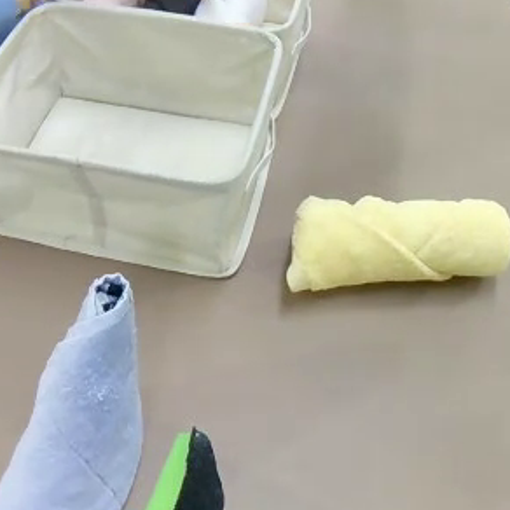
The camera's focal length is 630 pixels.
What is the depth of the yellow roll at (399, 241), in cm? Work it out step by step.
True size ≈ 7.3 cm
Endpoints: (399, 203), (399, 280)
Size in the image = 280 − 203 = 77 px
Distance = focal length × true size / size in the image = 630 × 7.3 / 77 = 59.7 cm
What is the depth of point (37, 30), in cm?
61.2
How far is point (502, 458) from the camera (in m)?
0.542
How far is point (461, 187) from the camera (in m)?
0.731
